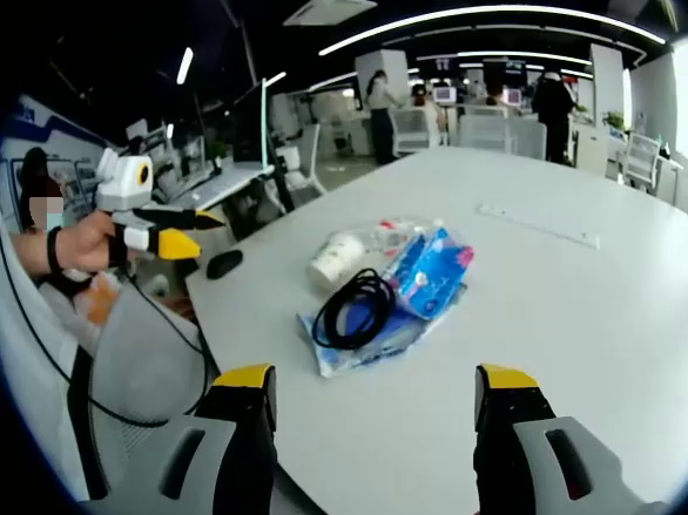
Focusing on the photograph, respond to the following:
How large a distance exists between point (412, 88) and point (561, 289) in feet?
9.23

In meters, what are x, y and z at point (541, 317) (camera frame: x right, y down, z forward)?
(0.253, 0.079, 0.240)

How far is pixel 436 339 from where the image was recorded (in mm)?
271

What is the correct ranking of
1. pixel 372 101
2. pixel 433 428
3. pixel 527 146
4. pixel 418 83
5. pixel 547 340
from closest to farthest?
pixel 433 428
pixel 547 340
pixel 527 146
pixel 418 83
pixel 372 101

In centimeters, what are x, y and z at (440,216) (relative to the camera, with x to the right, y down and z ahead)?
(20.7, -8.9, 50.2)

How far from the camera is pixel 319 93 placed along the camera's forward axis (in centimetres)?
397.6

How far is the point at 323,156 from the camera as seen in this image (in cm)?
429.1

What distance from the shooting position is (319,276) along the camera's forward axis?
1.218 feet

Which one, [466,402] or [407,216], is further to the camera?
[407,216]

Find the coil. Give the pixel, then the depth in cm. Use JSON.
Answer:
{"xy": [356, 307], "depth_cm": 33.2}

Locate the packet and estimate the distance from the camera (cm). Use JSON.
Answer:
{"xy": [433, 269], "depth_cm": 32.7}

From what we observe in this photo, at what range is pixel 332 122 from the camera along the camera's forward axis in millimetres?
4159

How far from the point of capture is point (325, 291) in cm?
39.0

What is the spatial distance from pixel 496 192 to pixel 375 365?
54.1cm

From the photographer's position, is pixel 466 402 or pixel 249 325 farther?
pixel 249 325

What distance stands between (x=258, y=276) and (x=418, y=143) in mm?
2420

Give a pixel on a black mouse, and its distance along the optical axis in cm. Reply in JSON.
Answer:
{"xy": [224, 263], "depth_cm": 51.3}

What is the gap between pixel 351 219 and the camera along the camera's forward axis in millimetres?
574

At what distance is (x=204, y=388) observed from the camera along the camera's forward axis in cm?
27.0

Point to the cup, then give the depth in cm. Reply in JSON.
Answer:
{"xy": [336, 257], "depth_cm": 37.3}

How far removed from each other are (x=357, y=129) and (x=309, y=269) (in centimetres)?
410.6
